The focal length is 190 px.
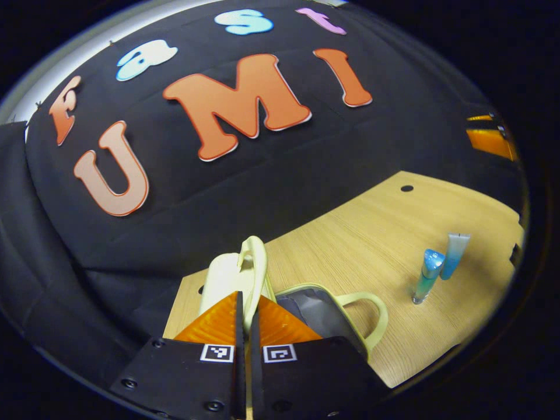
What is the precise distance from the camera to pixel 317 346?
0.07 metres

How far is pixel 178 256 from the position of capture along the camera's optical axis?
2.216 feet

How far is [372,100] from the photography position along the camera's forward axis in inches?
23.05

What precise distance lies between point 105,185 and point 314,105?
82.2cm

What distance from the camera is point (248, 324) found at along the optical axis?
0.320ft

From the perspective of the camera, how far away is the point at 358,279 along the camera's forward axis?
0.43 meters

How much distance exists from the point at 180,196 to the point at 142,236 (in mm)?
261

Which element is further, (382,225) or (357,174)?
(357,174)

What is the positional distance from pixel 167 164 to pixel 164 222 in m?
0.25

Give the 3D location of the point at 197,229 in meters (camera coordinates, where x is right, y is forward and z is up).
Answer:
(-0.308, 0.648, -0.084)

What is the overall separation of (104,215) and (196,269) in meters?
0.49

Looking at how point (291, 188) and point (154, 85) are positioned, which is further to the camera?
point (291, 188)

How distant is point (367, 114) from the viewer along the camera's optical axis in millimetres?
617

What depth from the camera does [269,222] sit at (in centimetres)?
73.7

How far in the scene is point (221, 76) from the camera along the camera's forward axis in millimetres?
422

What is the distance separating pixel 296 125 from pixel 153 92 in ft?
1.64

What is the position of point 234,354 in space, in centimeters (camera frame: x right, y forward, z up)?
(-1.6, 5.9, -7.5)

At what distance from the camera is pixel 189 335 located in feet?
0.23

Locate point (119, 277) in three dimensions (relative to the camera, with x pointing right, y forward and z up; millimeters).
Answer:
(-745, 586, -372)

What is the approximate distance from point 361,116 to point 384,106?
0.17m

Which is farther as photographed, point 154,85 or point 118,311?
point 118,311
